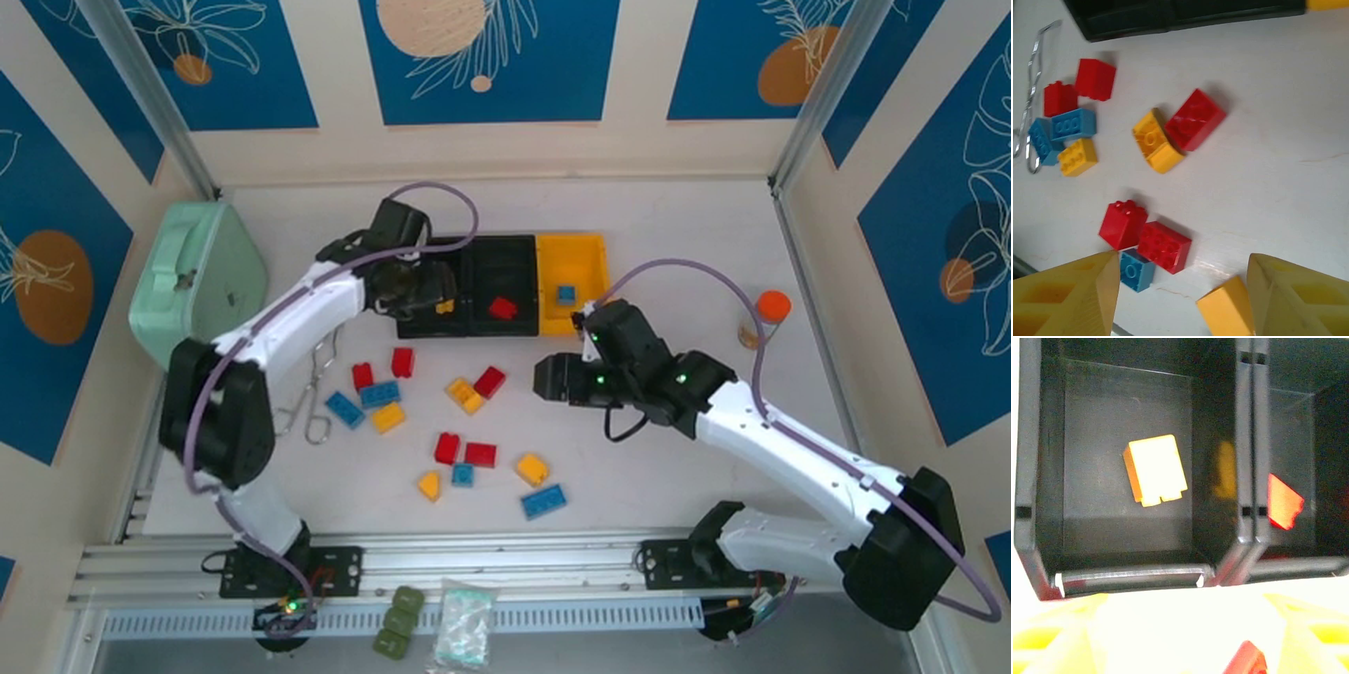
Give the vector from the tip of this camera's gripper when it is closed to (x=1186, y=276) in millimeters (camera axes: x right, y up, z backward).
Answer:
(4, -72, -174)

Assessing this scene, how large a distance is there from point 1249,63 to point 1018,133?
1.291 feet

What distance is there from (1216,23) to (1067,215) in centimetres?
29.9

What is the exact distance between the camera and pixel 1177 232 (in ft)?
0.90

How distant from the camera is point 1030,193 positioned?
0.43m

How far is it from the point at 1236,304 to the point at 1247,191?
9.1 centimetres

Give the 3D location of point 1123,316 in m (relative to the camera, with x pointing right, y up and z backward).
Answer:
(-0.066, -0.169, -0.312)

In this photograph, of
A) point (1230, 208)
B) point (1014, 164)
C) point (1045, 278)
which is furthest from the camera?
point (1014, 164)

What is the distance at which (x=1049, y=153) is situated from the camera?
36.1cm

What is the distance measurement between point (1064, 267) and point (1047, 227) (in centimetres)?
36.4

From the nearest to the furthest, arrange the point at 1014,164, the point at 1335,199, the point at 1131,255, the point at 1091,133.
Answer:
the point at 1335,199 < the point at 1131,255 < the point at 1091,133 < the point at 1014,164

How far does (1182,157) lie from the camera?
26.7 cm

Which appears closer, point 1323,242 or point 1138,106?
point 1323,242

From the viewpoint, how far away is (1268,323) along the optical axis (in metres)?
0.07

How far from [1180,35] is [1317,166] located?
186 millimetres

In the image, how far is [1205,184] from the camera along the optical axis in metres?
0.26

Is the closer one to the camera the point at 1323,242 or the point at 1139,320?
the point at 1323,242

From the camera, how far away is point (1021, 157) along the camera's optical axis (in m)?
0.44

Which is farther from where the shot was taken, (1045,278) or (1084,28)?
(1084,28)

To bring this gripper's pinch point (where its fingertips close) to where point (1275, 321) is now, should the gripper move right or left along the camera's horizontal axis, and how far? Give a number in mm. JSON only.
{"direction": "right", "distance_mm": 23}

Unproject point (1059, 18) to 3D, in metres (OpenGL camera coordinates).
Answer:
(-0.181, 0.222, -0.404)

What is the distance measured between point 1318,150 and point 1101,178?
24.2 cm

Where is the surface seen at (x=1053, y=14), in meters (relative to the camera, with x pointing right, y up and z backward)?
(-0.192, 0.231, -0.411)

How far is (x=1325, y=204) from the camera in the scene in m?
0.20

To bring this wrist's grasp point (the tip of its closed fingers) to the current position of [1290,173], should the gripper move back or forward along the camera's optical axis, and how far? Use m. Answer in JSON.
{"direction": "forward", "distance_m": 0.126}

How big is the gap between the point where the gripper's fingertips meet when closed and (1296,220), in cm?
15.1

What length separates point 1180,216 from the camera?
27.4 cm
